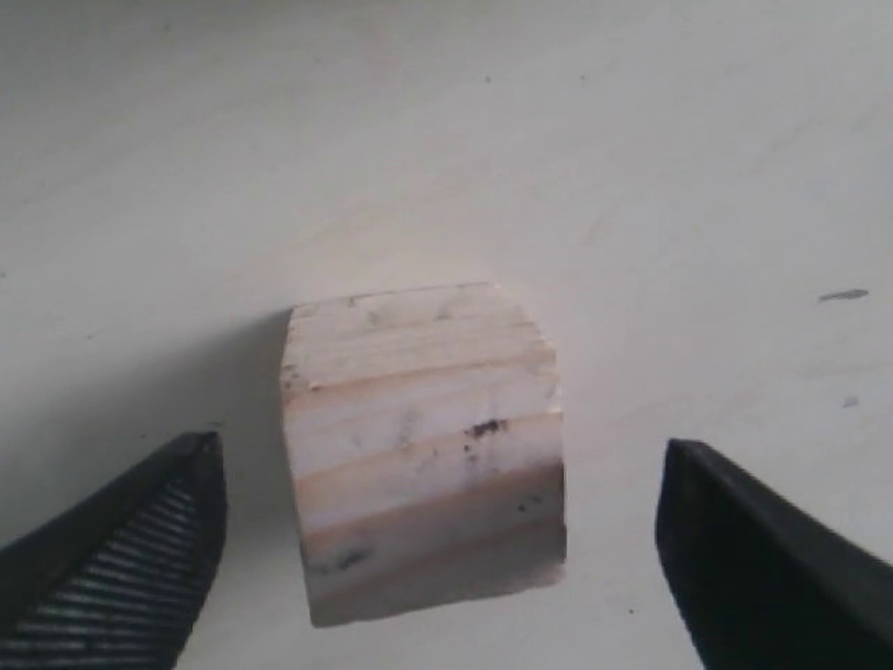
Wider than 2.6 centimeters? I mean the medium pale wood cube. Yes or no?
yes
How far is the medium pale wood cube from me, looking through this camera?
11.8 centimeters
